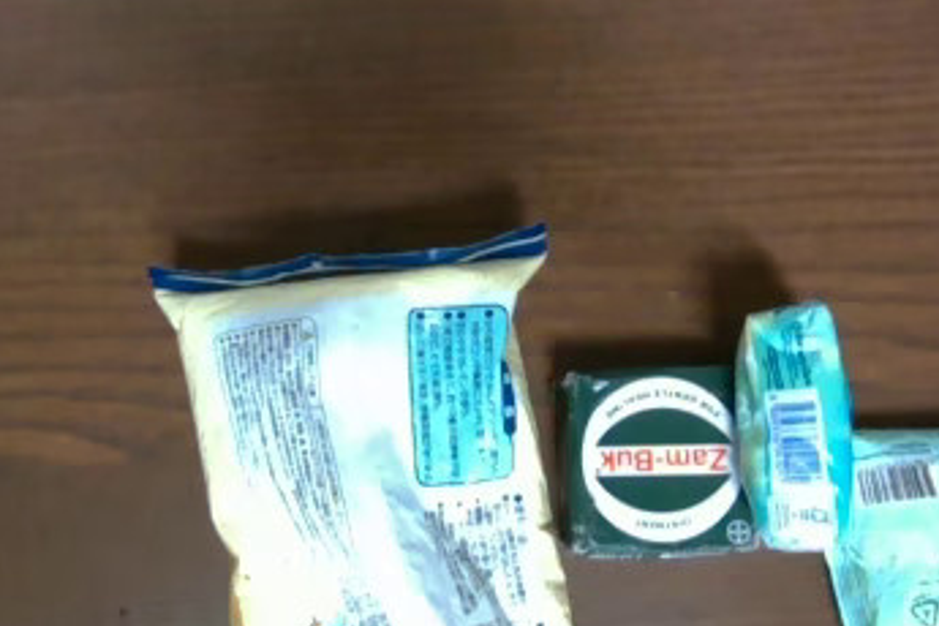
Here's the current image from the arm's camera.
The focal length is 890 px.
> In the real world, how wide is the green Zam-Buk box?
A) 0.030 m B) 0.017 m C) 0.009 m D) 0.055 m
D
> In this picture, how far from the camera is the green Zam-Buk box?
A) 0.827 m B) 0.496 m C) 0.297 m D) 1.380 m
C
